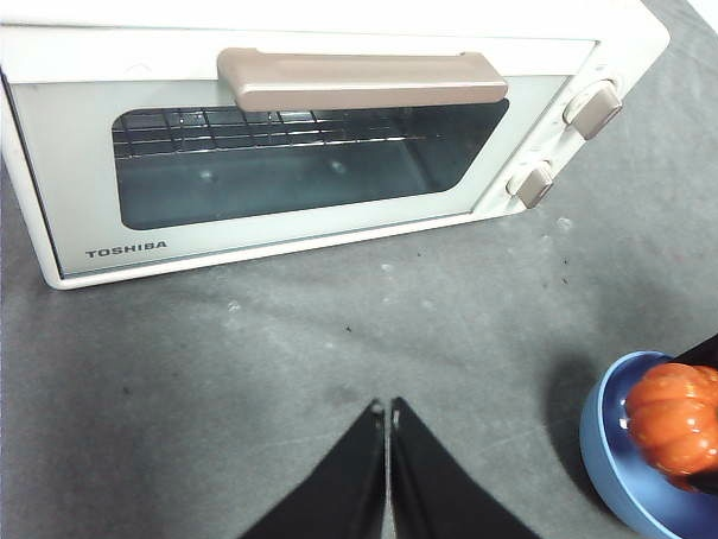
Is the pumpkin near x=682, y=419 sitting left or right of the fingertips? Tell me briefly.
Looks like right.
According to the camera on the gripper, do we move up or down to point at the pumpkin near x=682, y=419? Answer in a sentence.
Go down.
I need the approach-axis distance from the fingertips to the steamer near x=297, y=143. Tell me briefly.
The steamer near x=297, y=143: 12.7 inches.
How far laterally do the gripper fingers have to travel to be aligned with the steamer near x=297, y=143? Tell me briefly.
For the steamer near x=297, y=143: 2.8 inches left.
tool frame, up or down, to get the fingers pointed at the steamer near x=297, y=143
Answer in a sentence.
Move up.
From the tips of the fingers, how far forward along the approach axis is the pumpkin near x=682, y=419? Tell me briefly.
About 7.0 inches along the axis.
